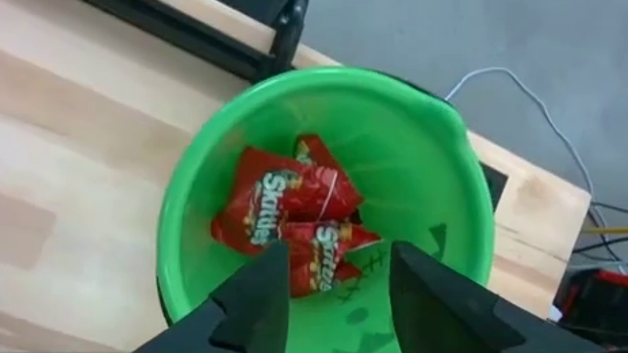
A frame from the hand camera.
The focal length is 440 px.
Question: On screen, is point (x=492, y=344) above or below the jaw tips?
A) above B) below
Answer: B

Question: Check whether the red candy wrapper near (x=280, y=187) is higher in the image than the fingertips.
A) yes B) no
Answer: A

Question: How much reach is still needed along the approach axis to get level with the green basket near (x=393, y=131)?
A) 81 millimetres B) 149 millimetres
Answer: B

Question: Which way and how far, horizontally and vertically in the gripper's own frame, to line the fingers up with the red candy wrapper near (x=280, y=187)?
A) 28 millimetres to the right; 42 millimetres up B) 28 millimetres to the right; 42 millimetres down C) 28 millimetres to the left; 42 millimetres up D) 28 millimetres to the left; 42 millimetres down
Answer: D

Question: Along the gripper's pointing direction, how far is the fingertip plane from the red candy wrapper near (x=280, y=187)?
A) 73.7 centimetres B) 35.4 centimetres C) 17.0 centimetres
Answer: C

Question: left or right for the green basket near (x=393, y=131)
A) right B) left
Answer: A

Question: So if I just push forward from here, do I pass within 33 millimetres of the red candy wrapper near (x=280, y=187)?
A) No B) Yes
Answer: A

